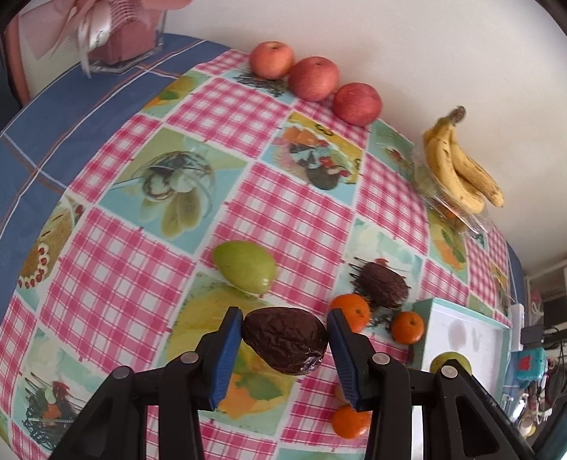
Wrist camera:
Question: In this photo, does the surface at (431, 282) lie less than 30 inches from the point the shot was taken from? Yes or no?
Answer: Yes.

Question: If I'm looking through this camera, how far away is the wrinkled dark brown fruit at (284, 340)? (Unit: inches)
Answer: 3.9 inches.

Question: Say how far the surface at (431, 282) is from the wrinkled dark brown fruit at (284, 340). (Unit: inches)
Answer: 10.1 inches.

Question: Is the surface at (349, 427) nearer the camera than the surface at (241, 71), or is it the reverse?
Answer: The surface at (349, 427).

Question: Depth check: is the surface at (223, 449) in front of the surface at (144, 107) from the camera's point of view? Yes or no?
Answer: Yes.

